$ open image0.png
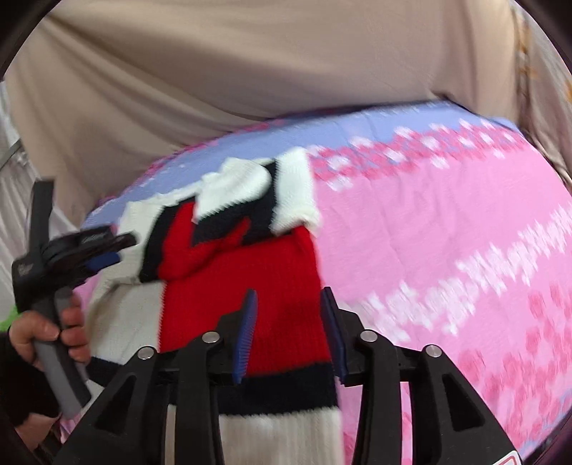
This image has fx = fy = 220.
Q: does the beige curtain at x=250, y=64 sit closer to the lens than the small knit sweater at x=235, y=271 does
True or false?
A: false
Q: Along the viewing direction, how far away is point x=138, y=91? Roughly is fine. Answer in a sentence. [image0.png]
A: The distance between the lens and point x=138, y=91 is 367mm.
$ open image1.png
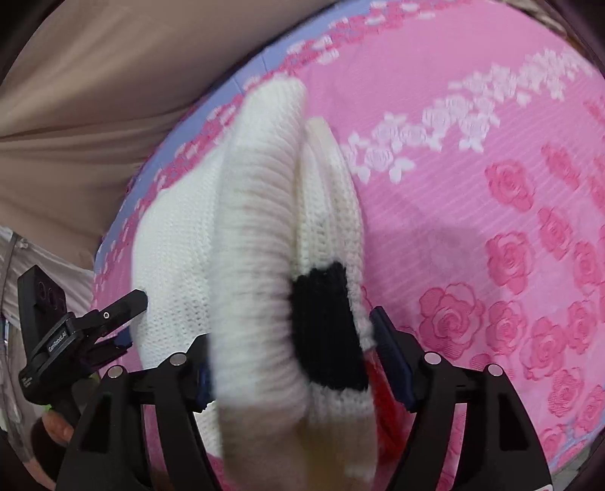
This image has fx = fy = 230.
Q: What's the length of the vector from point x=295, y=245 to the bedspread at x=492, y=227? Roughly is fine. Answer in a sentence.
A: Point x=295, y=245 and the bedspread at x=492, y=227 are 114mm apart.
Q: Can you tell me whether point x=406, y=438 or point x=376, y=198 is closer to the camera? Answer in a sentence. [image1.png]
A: Between point x=406, y=438 and point x=376, y=198, the one closer to the camera is point x=406, y=438.
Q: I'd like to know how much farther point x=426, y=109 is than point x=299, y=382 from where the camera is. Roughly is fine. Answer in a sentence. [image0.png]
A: Point x=426, y=109 sits deeper in the scene than point x=299, y=382, by 227mm.
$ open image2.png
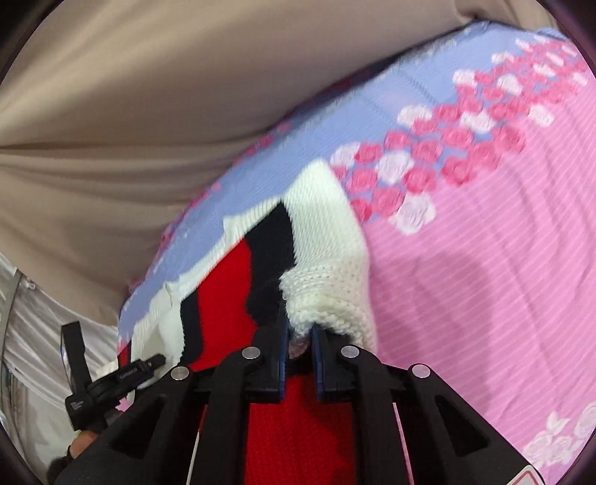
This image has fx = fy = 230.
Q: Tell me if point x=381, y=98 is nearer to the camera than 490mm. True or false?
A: true
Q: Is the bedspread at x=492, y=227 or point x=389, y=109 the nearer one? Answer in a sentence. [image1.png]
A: Comparing the bedspread at x=492, y=227 and point x=389, y=109, the smaller distance from the camera belongs to the bedspread at x=492, y=227.
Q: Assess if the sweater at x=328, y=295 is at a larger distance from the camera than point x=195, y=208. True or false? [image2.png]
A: false
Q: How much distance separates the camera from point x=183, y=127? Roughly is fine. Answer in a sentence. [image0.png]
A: The scene depth at point x=183, y=127 is 523mm.
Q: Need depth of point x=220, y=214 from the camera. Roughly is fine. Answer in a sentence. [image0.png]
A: The distance between the camera and point x=220, y=214 comes out to 309mm.
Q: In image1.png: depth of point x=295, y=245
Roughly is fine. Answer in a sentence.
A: The distance between the camera and point x=295, y=245 comes out to 106mm.
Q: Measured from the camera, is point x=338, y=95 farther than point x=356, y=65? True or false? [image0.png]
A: true
